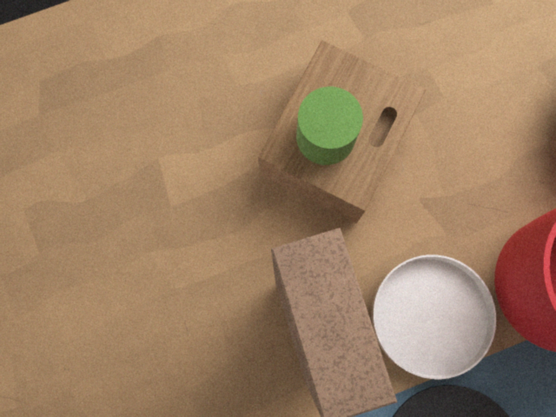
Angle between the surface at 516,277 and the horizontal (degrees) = 88
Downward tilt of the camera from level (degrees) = 79
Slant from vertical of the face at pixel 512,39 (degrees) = 90
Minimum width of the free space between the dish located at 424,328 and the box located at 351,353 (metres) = 0.027
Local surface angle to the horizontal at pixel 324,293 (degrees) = 0
